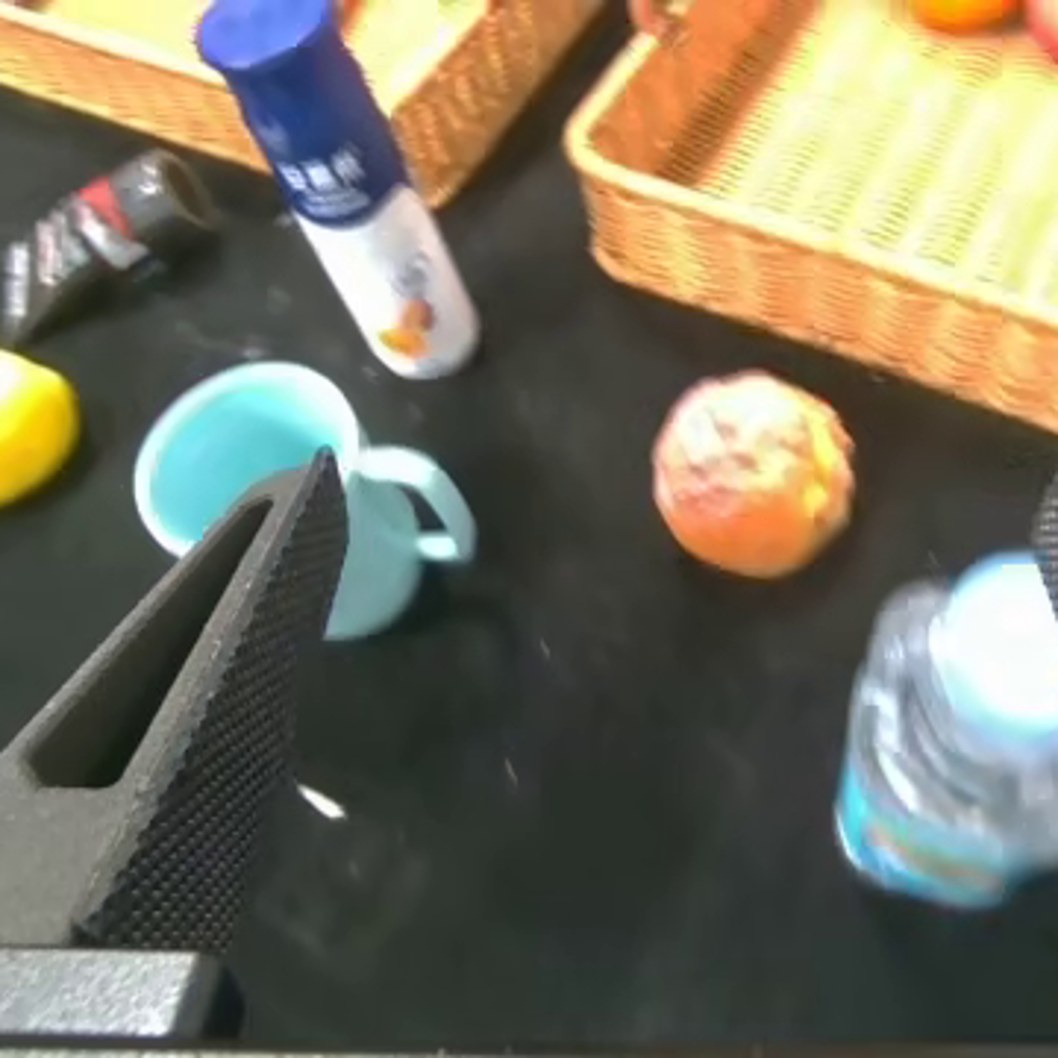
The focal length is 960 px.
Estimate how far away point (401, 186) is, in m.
0.369
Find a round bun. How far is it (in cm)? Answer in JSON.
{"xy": [756, 468], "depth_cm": 34.5}
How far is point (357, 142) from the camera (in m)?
0.343
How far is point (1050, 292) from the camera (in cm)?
41.7
